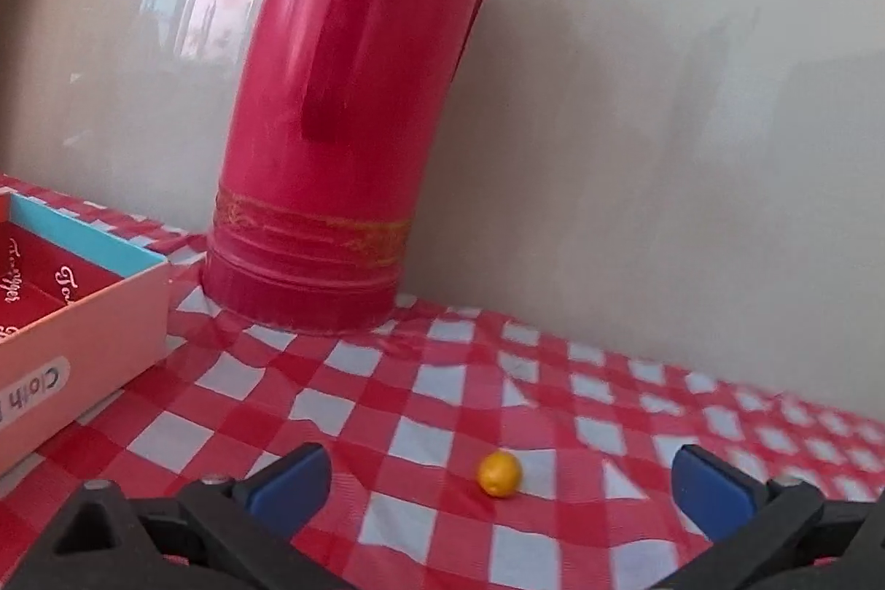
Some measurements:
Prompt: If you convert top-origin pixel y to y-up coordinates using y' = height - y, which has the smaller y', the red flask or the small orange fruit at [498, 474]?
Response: The small orange fruit.

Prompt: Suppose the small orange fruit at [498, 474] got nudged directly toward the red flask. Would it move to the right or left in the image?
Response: Left.

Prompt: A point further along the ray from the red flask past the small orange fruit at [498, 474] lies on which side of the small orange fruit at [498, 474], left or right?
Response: Right.

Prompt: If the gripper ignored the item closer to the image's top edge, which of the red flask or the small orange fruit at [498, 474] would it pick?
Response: The small orange fruit.

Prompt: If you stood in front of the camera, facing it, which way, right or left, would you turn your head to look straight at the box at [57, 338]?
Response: Right.

